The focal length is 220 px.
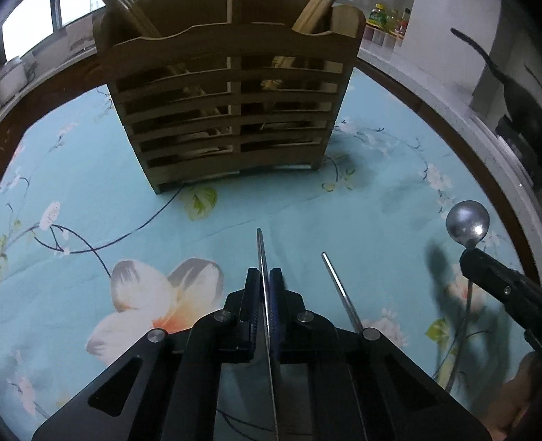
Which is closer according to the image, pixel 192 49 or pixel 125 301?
pixel 192 49

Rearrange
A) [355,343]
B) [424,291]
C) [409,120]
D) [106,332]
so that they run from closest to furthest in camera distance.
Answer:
[355,343]
[106,332]
[424,291]
[409,120]

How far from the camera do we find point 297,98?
0.119 m

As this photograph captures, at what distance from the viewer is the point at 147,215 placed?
0.139 m

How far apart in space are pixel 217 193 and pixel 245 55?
0.322 feet

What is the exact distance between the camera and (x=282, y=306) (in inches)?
3.43

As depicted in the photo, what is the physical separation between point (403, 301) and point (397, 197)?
0.096 m

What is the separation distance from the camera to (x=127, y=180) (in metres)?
0.154

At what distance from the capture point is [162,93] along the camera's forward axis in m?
0.092

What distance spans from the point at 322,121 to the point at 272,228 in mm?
84

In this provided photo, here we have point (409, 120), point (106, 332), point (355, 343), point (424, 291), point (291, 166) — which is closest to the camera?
point (355, 343)

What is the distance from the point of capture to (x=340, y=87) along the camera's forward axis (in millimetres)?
117

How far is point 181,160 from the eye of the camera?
0.447ft

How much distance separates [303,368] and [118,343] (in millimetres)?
110

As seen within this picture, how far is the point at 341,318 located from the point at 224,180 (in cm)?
12.8

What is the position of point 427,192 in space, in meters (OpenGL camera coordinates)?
(0.168, 0.030, -0.187)

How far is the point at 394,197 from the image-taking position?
6.88 inches

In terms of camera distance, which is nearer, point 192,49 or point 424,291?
point 192,49

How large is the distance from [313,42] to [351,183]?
4.73 inches

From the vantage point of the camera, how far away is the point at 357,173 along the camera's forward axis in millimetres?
185

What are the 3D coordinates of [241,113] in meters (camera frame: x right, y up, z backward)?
(-0.017, 0.065, -0.120)

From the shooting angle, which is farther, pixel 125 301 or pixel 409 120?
pixel 409 120

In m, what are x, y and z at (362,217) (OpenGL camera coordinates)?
(0.072, 0.002, -0.158)
